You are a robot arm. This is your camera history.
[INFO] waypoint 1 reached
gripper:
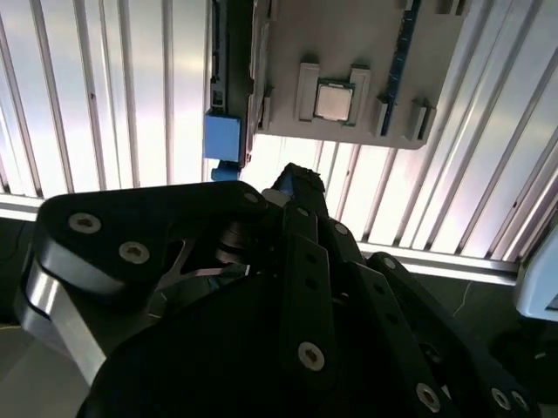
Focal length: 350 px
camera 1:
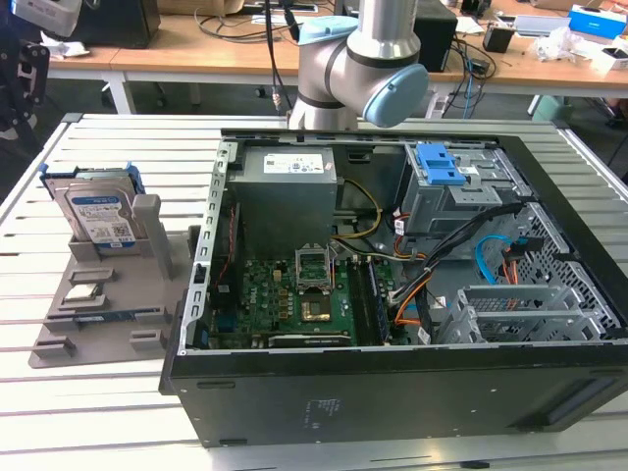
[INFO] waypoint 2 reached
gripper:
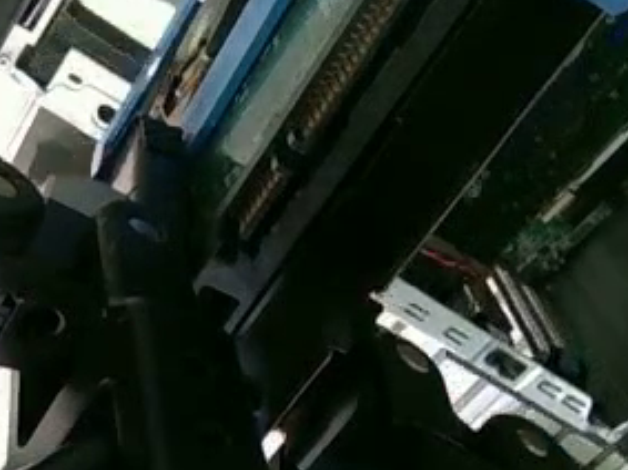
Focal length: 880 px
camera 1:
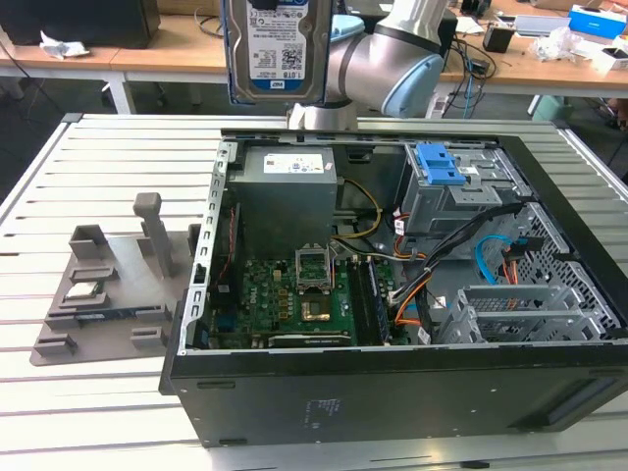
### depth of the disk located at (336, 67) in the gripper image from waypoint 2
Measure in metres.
0.122

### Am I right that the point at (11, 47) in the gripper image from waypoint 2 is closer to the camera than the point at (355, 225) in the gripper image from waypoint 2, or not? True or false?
False

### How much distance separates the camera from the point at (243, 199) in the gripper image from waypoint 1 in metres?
0.110

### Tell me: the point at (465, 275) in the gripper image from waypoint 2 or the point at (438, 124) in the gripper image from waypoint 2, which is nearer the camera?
point at (438, 124) in the gripper image from waypoint 2

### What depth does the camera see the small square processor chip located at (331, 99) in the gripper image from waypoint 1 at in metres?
0.328

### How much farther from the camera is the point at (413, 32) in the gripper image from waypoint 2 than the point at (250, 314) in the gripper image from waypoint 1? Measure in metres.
0.043

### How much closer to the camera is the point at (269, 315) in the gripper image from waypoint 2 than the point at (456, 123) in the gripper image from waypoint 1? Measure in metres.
0.220

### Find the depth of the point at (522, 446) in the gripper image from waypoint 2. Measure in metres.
0.122

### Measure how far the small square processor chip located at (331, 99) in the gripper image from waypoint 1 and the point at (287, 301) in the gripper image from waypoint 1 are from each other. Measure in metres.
0.286

